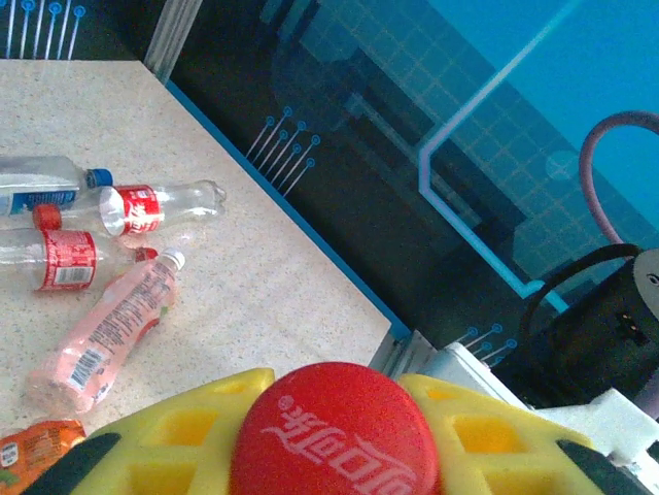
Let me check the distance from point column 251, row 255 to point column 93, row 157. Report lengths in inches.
~10.4 in
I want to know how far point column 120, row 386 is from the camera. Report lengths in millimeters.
~409 mm
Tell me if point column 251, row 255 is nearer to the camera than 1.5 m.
yes
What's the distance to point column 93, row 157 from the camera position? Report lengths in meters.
~0.565 m
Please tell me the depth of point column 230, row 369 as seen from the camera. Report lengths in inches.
~19.4 in
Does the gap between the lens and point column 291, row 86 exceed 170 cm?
no
